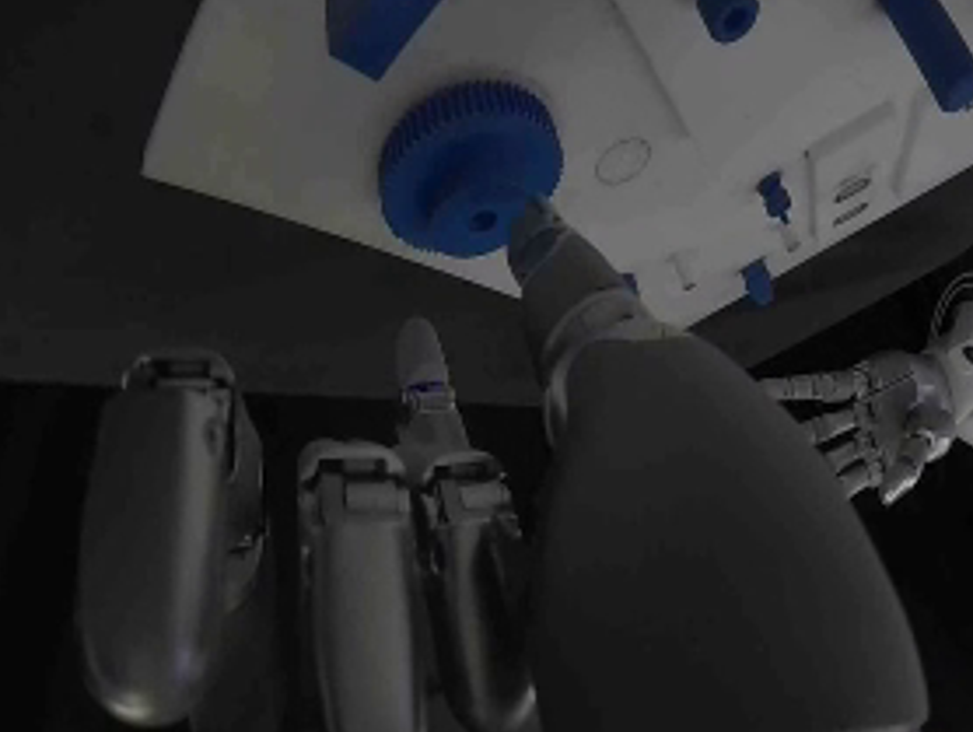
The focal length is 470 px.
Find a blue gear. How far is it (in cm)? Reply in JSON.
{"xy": [456, 173], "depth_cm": 13.2}
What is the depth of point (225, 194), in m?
0.12
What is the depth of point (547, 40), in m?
0.12
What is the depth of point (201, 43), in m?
0.08
